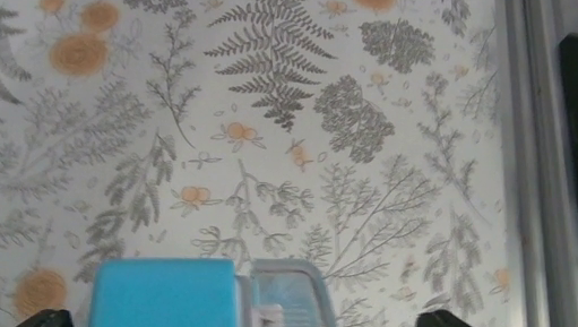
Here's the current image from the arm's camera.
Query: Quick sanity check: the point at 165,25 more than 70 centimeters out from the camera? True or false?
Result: False
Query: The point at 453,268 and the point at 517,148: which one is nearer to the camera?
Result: point at 453,268
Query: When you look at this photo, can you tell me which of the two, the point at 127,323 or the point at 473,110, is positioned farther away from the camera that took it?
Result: point at 473,110
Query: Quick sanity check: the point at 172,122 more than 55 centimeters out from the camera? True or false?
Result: False
